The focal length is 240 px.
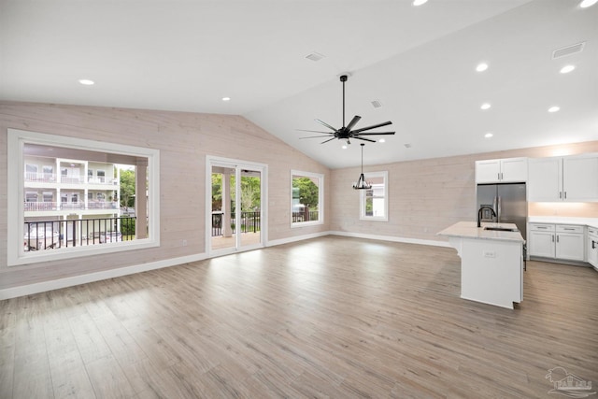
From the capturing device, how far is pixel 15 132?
133 inches

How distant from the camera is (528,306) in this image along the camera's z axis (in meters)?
3.07

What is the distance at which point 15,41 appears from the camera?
1993 mm

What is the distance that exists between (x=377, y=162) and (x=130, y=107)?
6755mm

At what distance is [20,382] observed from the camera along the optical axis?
1.79m

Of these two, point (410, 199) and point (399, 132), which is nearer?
point (399, 132)

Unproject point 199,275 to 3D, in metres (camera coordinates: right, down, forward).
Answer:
(-1.78, 1.36, 4.38)

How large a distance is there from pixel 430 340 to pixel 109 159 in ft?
18.1

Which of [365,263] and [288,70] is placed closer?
[288,70]

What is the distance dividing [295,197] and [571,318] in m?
6.51

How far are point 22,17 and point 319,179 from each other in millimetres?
7956

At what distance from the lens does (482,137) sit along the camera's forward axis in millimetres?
5645

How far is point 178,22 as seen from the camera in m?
2.11

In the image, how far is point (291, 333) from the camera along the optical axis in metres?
2.46

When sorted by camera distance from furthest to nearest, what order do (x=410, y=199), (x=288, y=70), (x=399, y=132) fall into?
(x=410, y=199) > (x=399, y=132) > (x=288, y=70)

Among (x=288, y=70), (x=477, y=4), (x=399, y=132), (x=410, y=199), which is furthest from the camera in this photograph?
(x=410, y=199)

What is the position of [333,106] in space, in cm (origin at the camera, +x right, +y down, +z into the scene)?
(73, -199, 521)

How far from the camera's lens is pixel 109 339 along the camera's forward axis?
2352mm

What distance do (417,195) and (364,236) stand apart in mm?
2247

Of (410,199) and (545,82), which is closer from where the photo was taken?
(545,82)

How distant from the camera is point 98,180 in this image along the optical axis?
4363 mm

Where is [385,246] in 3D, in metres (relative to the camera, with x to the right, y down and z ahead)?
(2.49, 1.34, 7.04)

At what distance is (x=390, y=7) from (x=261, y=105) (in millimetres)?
3247
